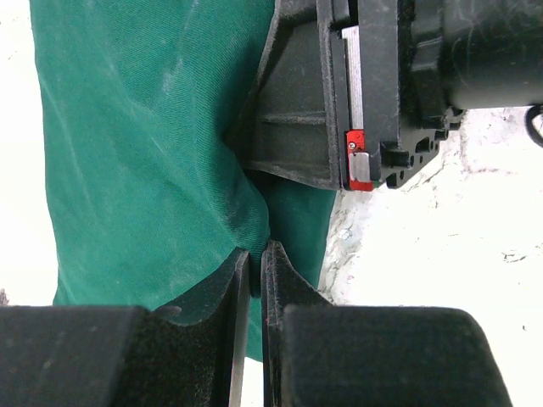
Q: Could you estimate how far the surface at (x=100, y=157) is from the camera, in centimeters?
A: 20.5 centimeters
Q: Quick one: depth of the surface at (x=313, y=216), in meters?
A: 0.171 meters
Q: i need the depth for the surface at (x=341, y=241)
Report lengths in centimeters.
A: 23.1 centimeters
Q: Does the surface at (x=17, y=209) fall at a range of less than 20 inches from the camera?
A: yes
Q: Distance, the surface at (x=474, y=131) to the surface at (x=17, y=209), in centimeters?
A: 39.8 centimeters
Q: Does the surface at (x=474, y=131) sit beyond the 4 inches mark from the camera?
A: yes
